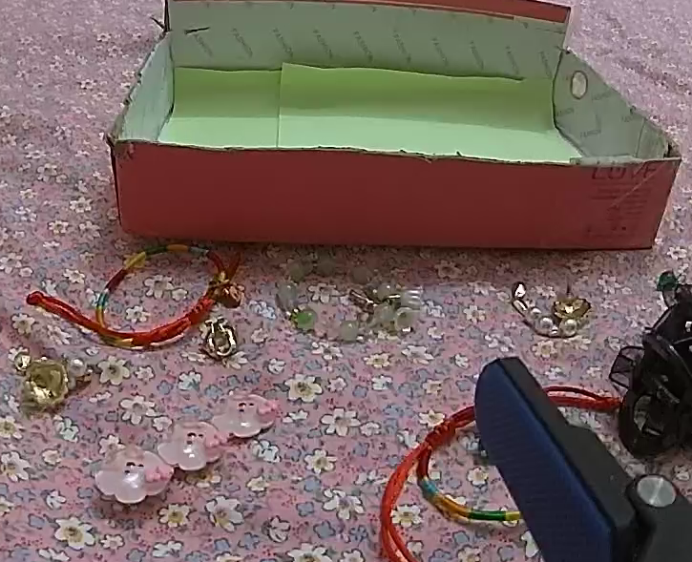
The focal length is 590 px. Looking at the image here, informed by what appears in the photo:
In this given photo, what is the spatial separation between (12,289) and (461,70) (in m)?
0.288

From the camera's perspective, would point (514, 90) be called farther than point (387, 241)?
Yes

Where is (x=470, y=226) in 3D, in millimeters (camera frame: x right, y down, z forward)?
(51, -21, 237)

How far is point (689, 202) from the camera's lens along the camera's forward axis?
0.941ft

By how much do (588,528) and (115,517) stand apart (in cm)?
12.4

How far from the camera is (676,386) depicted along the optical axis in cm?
16.5

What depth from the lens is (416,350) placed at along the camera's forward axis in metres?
0.206

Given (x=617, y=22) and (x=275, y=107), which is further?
(x=617, y=22)

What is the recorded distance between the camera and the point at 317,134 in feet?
1.048

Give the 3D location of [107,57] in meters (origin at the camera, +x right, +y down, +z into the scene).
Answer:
(-0.171, -0.163, 0.382)

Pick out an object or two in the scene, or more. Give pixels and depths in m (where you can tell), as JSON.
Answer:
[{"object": "pink flower clip", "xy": [187, 444], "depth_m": 0.168}, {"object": "bead bracelet", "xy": [347, 312]}, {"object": "red cord bracelet", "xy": [167, 301]}, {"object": "open red box", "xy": [381, 196], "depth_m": 0.220}]

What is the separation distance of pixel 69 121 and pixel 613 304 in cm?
29.4

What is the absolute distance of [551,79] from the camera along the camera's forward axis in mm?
349

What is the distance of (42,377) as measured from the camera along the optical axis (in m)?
0.175

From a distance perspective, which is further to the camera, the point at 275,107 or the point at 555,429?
the point at 275,107

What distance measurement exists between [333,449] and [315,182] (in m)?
0.095

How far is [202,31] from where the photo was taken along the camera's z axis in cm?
31.6

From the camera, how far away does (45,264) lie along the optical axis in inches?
8.51
